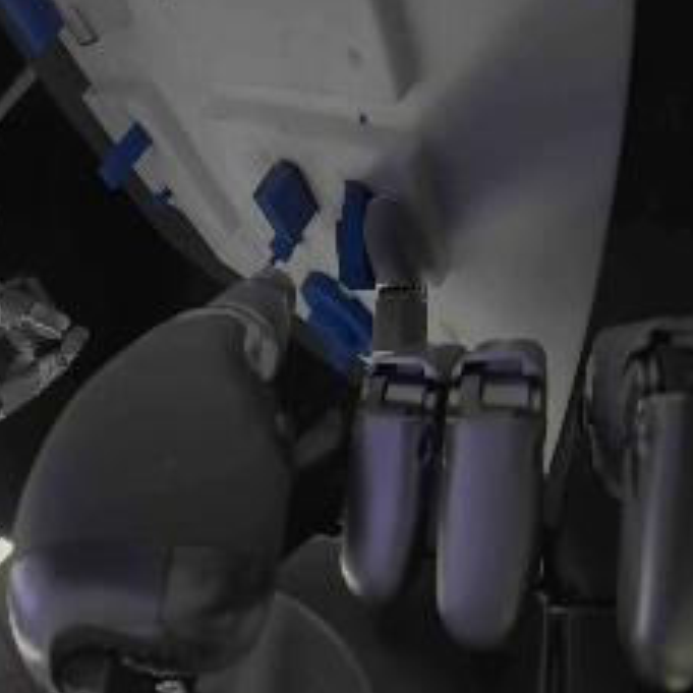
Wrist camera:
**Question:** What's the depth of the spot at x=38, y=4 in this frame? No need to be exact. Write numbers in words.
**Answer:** eighteen centimetres

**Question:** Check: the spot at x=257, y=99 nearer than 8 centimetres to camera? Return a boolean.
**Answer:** false

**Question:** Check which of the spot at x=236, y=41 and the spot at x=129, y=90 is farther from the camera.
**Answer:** the spot at x=129, y=90

